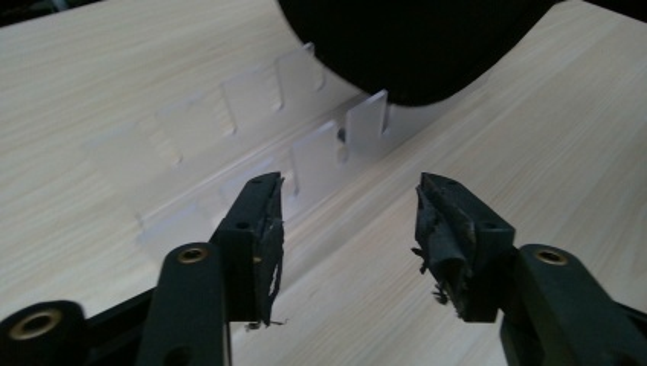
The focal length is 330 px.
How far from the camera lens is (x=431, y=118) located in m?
0.27

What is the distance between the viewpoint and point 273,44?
0.34 metres

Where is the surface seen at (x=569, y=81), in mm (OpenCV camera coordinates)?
(237, -98, 317)

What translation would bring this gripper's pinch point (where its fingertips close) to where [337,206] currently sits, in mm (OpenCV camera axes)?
(0, 8, 110)

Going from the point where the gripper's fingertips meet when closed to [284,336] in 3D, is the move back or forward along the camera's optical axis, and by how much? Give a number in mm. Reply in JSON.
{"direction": "forward", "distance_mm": 61}

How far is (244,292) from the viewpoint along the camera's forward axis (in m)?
0.08

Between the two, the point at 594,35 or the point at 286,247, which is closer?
the point at 286,247

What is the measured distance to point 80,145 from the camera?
25.1 cm

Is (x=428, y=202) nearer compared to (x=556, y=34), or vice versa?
(x=428, y=202)

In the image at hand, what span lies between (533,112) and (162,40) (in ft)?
1.20

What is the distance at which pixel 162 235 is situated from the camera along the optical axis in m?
0.14

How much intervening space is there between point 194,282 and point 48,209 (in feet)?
0.73

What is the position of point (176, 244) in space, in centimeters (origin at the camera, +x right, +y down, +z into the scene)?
(-6.8, 2.8, 15.2)

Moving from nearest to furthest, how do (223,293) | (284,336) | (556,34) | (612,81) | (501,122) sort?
(223,293)
(284,336)
(501,122)
(612,81)
(556,34)

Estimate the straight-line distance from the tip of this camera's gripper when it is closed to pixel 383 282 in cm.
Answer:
9.7

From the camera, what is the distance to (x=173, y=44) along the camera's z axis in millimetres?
338

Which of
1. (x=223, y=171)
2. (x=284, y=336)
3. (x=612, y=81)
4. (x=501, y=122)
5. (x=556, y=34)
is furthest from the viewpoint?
(x=556, y=34)

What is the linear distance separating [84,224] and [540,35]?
0.47 meters

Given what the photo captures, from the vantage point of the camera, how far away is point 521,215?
0.22 m

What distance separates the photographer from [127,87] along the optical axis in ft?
0.97

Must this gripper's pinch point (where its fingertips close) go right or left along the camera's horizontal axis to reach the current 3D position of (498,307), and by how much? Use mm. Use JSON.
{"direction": "right", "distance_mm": 32}

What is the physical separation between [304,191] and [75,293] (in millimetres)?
142

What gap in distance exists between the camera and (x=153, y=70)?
310 mm

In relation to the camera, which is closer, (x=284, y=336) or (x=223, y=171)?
(x=284, y=336)

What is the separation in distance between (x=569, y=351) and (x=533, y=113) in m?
0.29

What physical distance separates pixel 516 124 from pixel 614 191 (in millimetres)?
83

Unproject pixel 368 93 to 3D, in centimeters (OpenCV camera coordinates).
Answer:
(2.8, -5.6, 20.9)
